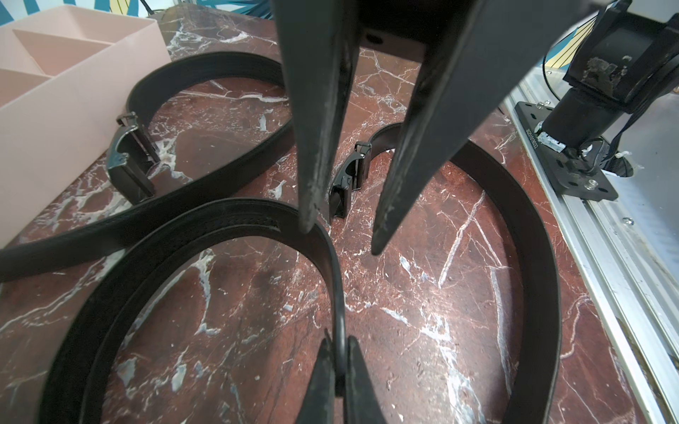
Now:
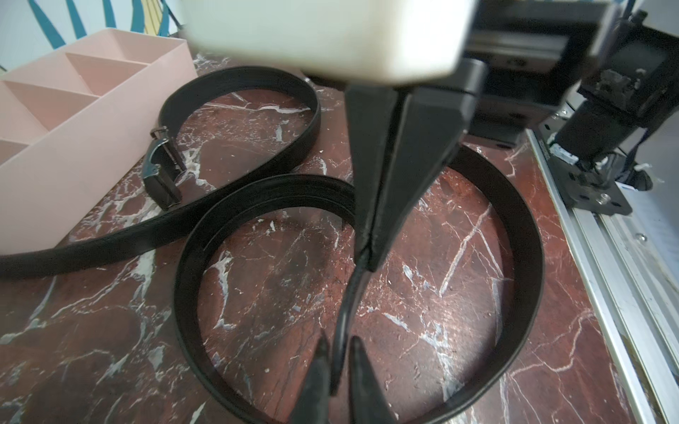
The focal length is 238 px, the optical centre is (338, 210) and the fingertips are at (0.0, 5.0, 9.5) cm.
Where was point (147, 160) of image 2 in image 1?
[112, 149]
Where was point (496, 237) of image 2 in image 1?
[492, 225]
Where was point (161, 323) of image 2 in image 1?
[132, 331]
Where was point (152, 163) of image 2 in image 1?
[119, 152]
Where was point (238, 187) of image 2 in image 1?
[220, 179]
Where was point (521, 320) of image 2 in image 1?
[525, 307]
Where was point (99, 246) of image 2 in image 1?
[56, 247]
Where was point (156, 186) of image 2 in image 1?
[124, 177]
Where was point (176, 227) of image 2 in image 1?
[149, 223]
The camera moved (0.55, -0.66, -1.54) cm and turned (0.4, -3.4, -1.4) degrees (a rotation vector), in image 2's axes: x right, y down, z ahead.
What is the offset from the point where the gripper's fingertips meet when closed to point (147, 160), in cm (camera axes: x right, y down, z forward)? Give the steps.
Same point in image 1: (112, 149)
Lens distortion: small
With the camera's turn undone = (112, 149) rotated by (-0.4, 3.4, 1.4) degrees = (139, 149)
Parallax in y = 149 - 160 = -11 px
Pixels from centre = 149 - 210 = -61 px
Depth = (focal length * move down - pixels from centre * move ahead) / parallax = (238 * (-0.66) - (-61) * (-1.54)) / (-11) = (-157.08 - 93.94) / (-11) = -251.02 / (-11) = 22.8 cm
Right of the camera ≈ -18.4 cm
Down from the camera ≈ -4.5 cm
Offset = (right, down, depth) - fingertips = (-18.4, -4.5, 22.8) - (0.0, 5.0, 9.5) = (-18.4, -9.5, 13.3) cm
Between the fingers? no
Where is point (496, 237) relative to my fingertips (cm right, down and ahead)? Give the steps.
Same point in image 1: (492, 225)
Lens distortion: small
With the camera's turn undone = (492, 225) rotated by (-0.4, 3.4, 1.4) degrees = (512, 231)
Parallax in x = 512 - 496 = 16 px
Pixels from centre = 512 - 338 = 174 px
Depth = (focal length * move right - pixels from centre * move ahead) / parallax = (238 * 0.55 - 174 * (-1.54)) / 16 = (130.9 - (-267.96)) / 16 = 398.86 / 16 = 24.9 cm
Right of the camera ≈ 16.5 cm
Down from the camera ≈ 2.6 cm
Offset = (right, down, depth) - fingertips = (16.5, 2.6, 24.9) - (0.0, 5.0, 9.5) = (16.5, -2.4, 15.4) cm
Between the fingers? no
